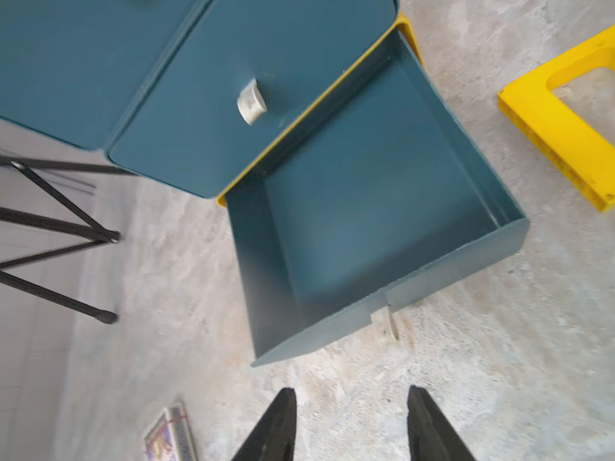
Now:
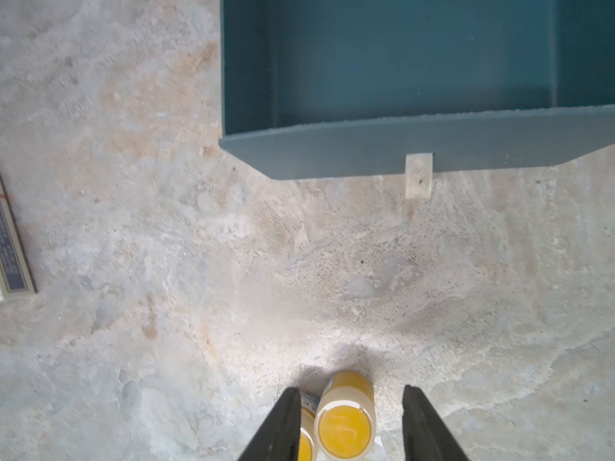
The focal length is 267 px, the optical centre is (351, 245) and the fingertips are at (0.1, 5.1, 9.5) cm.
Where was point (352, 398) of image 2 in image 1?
out of view
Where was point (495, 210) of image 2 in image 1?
[482, 313]
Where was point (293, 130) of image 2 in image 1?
[294, 337]
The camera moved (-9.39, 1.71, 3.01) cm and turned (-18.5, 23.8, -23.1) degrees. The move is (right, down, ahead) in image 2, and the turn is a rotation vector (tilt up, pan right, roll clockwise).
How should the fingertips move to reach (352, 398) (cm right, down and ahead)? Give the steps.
Match in image 1: out of view, so can't triangulate
Depth ~ 14.7 cm
Right of the camera ~ 0.1 cm
Down from the camera ~ 7.9 cm
Offset = (right, down, depth) - fingertips = (0.1, 7.9, 14.7) - (0.1, 5.1, 9.5) = (0.0, 2.8, 5.2) cm
Would the fingertips close on that exact spot? no
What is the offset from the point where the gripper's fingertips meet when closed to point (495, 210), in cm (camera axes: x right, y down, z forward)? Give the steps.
Match in image 1: (482, 313)
Lens distortion: small
Corrected for the turn = (482, 313) rotated by (18.5, -23.8, 23.1) degrees = (346, 243)
Shift in x = 346 - 495 = -149 px
Pixels from centre = 346 - 351 = -5 px
Depth = (focal length * move right - pixels from centre * move ahead) / shift = (267 * (-9.39) - (-5) * 3.01) / (-149) = (-2507.13 - (-15.05)) / (-149) = -2492.08 / (-149) = 16.7 cm
Right of the camera ~ 9.0 cm
Down from the camera ~ -2.0 cm
Offset = (right, down, depth) - fingertips = (9.0, -2.0, 16.7) - (0.1, 5.1, 9.5) = (8.9, -7.1, 7.2) cm
Would the fingertips close on that exact spot? no
